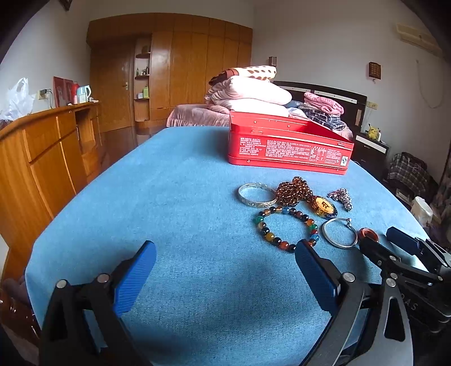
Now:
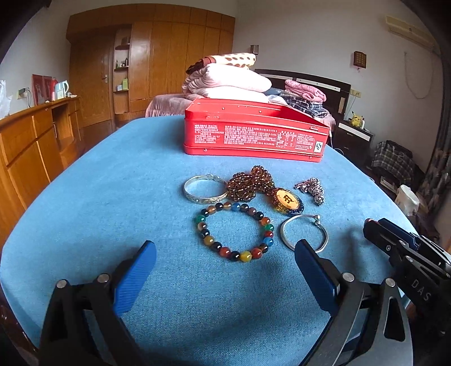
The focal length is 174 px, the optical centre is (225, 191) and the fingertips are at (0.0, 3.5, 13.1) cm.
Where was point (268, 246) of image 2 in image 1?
[315, 241]
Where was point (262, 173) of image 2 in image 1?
[302, 183]
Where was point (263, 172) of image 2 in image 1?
[303, 182]
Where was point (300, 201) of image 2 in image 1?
[334, 207]
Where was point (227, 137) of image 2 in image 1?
[269, 150]
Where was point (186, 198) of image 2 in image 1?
[241, 202]
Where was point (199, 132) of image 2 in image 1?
[244, 144]
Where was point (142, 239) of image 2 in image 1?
[209, 236]
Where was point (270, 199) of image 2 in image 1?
[311, 205]
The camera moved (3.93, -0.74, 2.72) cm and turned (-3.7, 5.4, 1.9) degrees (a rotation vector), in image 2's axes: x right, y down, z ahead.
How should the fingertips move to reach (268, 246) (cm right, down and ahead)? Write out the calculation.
Same point in image 1: (315, 241)
Lens distortion: too large to triangulate
Depth by eye ≈ 12.3 cm
Right of the camera ≈ 3.2 cm
Down from the camera ≈ 4.1 cm
From the fingertips = (right, down, depth) − fingertips = (3.2, 4.1, 12.3) − (0.0, 3.5, 13.1) = (3.2, 0.6, -0.8) cm
Is that point where the fingertips would close? maybe
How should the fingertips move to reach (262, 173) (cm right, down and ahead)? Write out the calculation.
Same point in image 1: (302, 183)
Lens distortion: too large to triangulate
Depth by eye ≈ 20.5 cm
Right of the camera ≈ 4.4 cm
Down from the camera ≈ -2.3 cm
From the fingertips = (right, down, depth) − fingertips = (4.4, -2.3, 20.5) − (0.0, 3.5, 13.1) = (4.4, -5.8, 7.4) cm
Is that point where the fingertips would close? no
